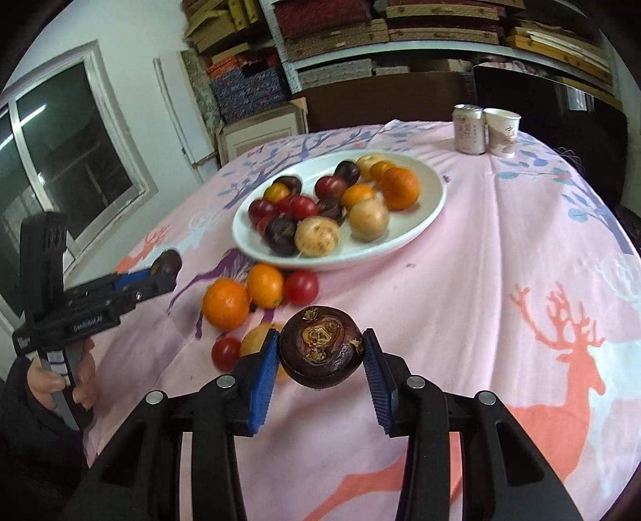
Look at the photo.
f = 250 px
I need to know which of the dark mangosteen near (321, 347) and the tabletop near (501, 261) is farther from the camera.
The tabletop.
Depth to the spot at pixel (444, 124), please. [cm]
49.3 centimeters.
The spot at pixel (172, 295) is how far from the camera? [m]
0.276 meters.
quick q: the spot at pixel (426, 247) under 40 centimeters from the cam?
Yep.
